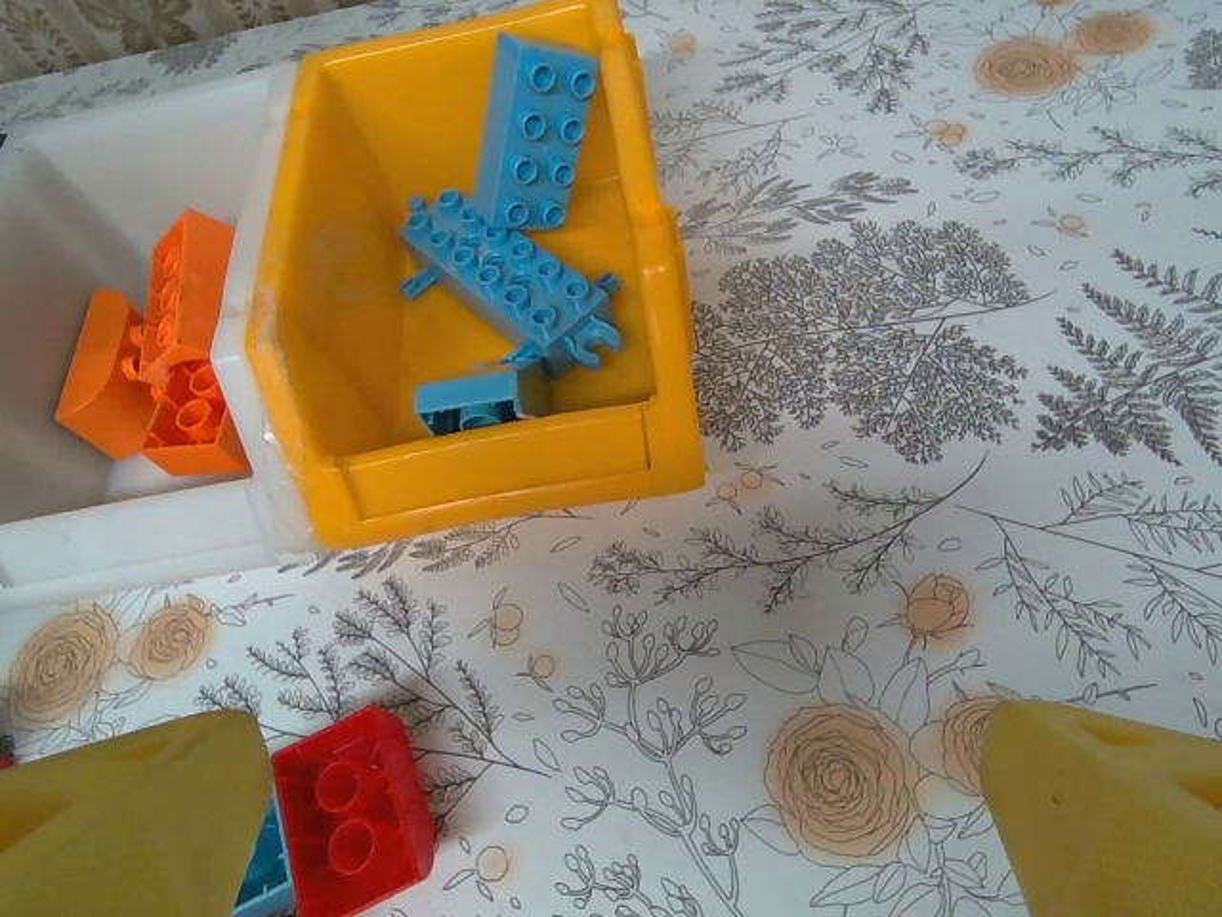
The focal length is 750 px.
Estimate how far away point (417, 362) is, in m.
0.292
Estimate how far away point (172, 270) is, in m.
0.290
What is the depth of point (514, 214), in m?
0.282
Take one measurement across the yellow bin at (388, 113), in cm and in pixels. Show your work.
Real size ≈ 12.1 cm
Edge pixels: (255, 306), (677, 235)
Size in pixels = √((677 - 255)² + (306 - 235)²) = 428 px
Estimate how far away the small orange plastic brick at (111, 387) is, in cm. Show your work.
Real size ≈ 5.4 cm
Edge pixels: (93, 445), (135, 312)
Size in pixels = √((135 - 93)² + (445 - 312)²) = 139 px
Depth = focal length · real size / size in pixels = 750 · 5.4 / 139 = 29.1 cm
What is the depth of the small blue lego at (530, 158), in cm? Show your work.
Real size ≈ 6.2 cm
Edge pixels: (519, 228), (549, 47)
Size in pixels = √((549 - 519)² + (228 - 47)²) = 183 px
Depth = focal length · real size / size in pixels = 750 · 6.2 / 183 = 25.4 cm
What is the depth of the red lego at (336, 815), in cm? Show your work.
Real size ≈ 3.6 cm
Edge pixels: (284, 825), (425, 799)
Size in pixels = √((425 - 284)² + (825 - 799)²) = 143 px
Depth = focal length · real size / size in pixels = 750 · 3.6 / 143 = 18.9 cm
